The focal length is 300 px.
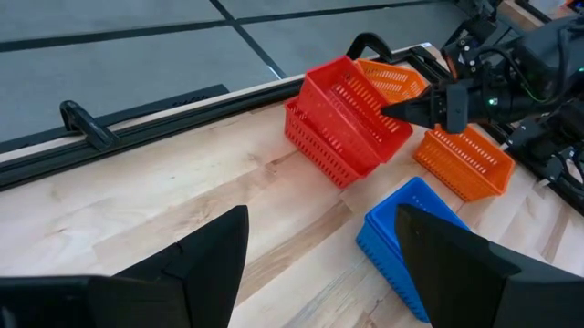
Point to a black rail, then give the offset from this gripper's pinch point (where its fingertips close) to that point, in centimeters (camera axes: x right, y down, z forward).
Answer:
(141, 134), offset (-20.0, -6.0, 25.6)

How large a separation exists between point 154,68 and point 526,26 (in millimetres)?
2087

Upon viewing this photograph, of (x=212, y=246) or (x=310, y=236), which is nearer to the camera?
(x=212, y=246)

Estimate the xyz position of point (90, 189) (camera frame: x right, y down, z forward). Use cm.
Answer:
(-22.2, 2.4, 31.8)

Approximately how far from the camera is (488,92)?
348 millimetres

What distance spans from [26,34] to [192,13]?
94.9 cm

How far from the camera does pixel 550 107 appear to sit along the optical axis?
1.125 ft

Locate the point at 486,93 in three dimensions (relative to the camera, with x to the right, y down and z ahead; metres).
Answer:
(0.229, -0.088, 0.349)

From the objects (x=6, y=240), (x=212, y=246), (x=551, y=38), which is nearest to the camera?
(x=212, y=246)

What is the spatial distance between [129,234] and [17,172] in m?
0.12

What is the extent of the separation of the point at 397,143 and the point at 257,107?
22.4cm

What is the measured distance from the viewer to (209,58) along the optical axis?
1.82 meters

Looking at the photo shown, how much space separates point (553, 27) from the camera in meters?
0.30

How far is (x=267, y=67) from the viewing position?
1.96 meters

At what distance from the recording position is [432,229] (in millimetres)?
82

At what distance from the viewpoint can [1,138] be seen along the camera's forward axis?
1136 millimetres

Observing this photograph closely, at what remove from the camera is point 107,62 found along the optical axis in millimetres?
1532
